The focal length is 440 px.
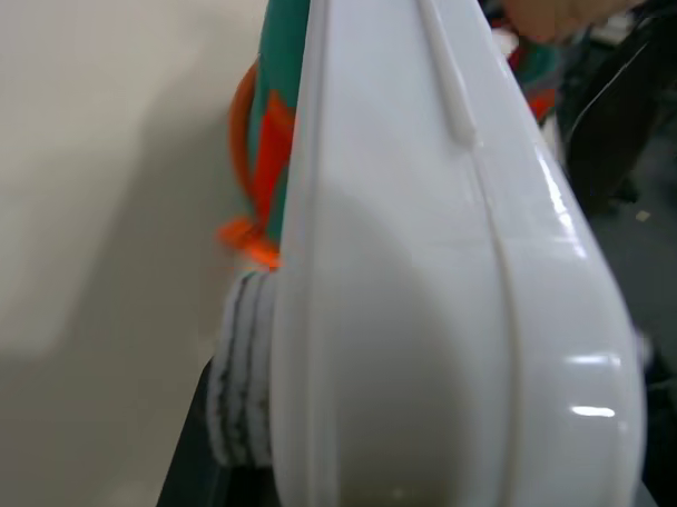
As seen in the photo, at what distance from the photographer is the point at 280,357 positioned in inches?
2.60

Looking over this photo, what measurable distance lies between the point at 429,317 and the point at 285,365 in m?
0.022

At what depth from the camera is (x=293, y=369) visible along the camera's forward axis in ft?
0.211

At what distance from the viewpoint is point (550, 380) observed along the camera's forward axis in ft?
0.199

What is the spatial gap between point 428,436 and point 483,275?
0.99 inches

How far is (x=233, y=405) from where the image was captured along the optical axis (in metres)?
0.067

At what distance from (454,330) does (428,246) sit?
0.046 feet

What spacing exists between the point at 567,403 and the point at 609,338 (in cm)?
1.2

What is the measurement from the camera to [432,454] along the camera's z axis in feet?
0.208

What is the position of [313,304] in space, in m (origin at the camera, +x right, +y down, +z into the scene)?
(-0.004, 0.008, 0.065)

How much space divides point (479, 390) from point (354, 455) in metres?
0.020

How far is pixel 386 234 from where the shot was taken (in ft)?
0.231

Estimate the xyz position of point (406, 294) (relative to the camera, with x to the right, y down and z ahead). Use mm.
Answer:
(10, 6, 66)

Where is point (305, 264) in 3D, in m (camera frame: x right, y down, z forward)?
(-0.005, 0.002, 0.069)

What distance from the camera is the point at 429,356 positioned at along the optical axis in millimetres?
62

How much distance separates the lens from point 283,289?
70 millimetres

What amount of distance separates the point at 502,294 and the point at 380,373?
2.2 centimetres

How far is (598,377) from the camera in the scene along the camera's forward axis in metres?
0.061
